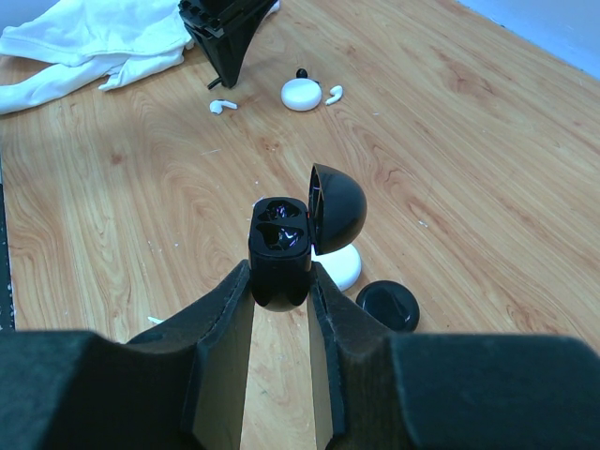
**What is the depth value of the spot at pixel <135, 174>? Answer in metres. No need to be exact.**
0.39

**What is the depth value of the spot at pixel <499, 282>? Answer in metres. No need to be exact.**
0.31

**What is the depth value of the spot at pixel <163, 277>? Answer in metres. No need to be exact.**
0.31

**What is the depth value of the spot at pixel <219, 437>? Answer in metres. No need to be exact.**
0.08

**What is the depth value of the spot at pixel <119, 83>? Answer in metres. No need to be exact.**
0.47

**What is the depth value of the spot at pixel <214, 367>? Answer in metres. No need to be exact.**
0.07

